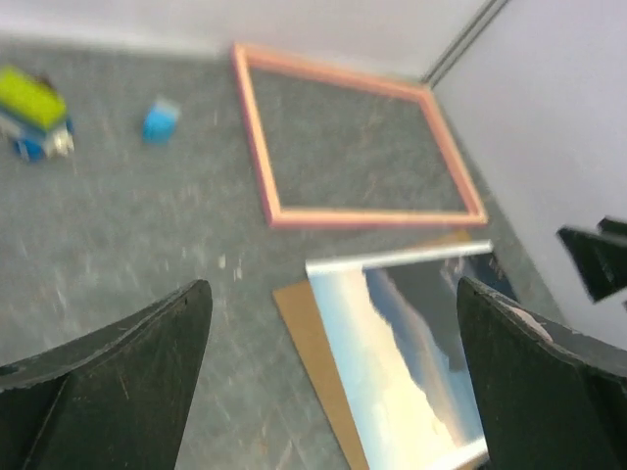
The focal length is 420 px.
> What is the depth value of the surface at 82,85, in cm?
55.8
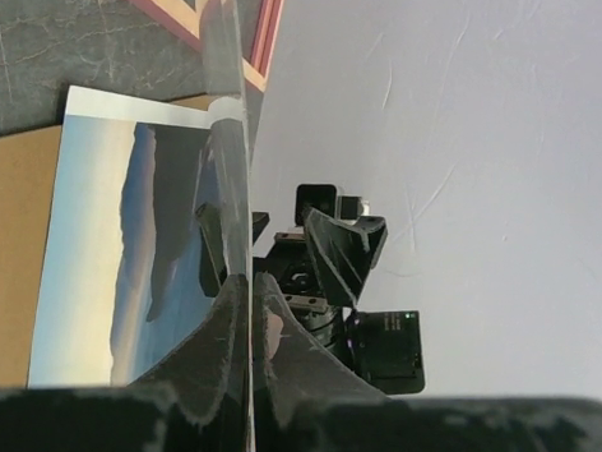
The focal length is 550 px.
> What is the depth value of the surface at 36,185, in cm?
26.8
